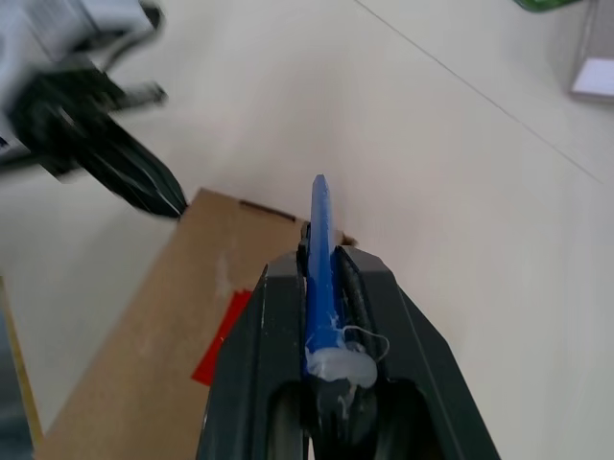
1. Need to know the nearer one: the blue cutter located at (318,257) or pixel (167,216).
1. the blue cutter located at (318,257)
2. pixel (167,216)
1. the blue cutter located at (318,257)
